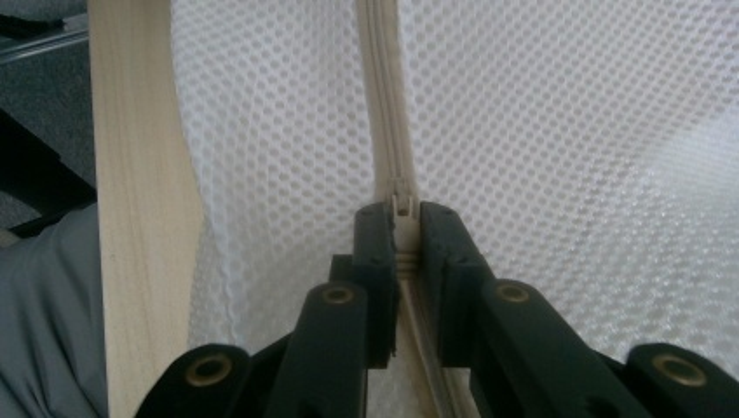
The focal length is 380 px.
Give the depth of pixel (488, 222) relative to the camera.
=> 4.3 in
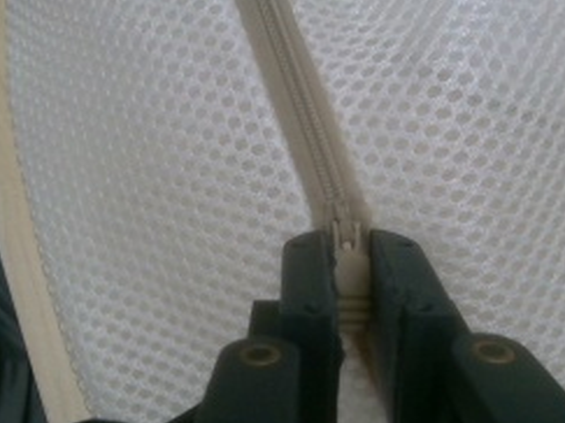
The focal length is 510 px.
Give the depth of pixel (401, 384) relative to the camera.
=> 2.9 in
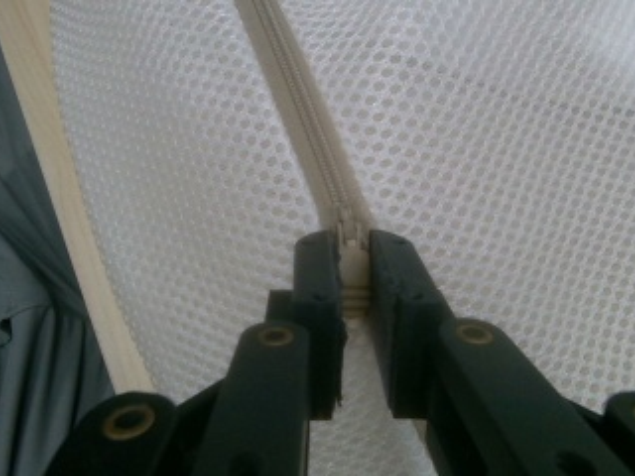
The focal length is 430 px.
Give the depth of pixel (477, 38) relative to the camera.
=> 5.7 in
